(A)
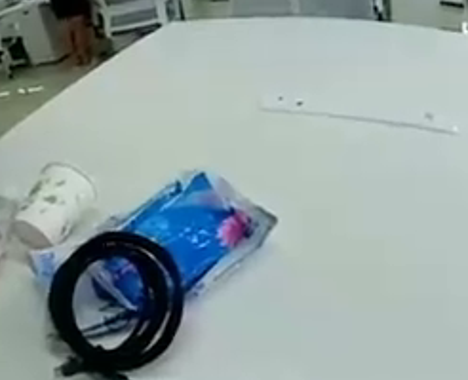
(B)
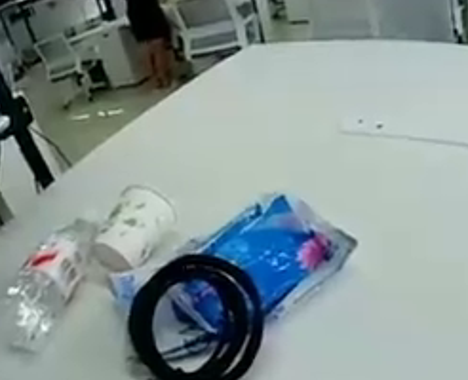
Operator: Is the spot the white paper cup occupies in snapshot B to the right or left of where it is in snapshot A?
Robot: right
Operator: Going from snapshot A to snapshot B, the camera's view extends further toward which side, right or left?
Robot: left
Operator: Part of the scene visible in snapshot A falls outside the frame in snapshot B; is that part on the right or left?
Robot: right
